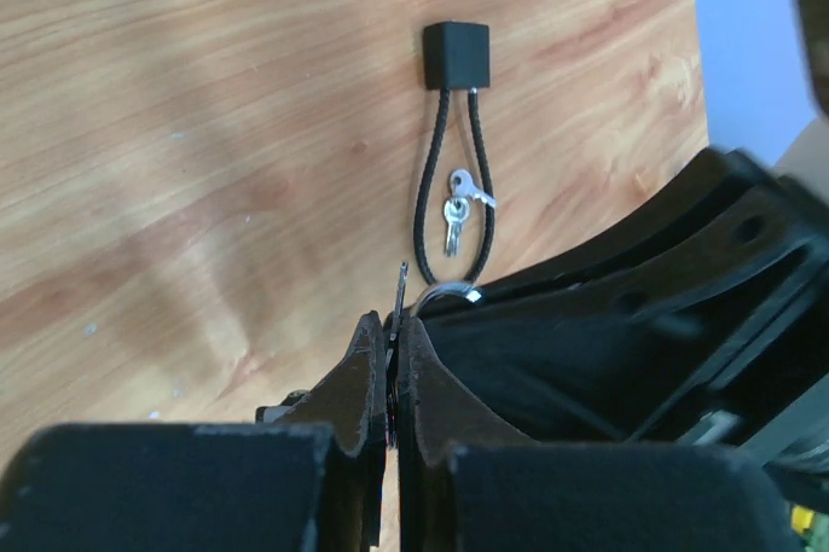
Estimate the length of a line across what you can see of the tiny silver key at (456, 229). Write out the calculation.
True size ≈ 3.1 cm
Endpoints: (456, 197), (456, 254)
Size in the image = 254 - 197 = 57 px
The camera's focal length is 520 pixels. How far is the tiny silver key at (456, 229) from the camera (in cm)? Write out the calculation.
Depth = focal length * true size / size in the image = 520 * 3.1 / 57 = 28.3 cm
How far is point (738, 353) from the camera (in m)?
0.13
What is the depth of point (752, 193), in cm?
13.0
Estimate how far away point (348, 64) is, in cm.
23.4
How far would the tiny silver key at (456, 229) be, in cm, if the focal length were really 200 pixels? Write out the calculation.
Depth = focal length * true size / size in the image = 200 * 3.1 / 57 = 10.9 cm
